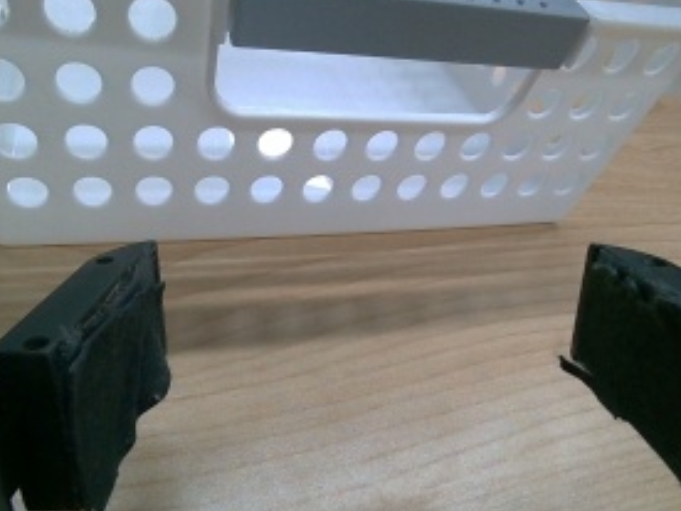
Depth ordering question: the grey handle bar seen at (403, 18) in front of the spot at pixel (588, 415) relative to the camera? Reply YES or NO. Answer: YES
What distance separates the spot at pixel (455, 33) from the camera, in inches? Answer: 4.6 inches
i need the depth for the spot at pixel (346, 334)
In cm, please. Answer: 14.8 centimeters
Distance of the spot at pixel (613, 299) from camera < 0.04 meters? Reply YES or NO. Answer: NO
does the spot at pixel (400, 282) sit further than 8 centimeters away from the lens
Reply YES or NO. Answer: YES
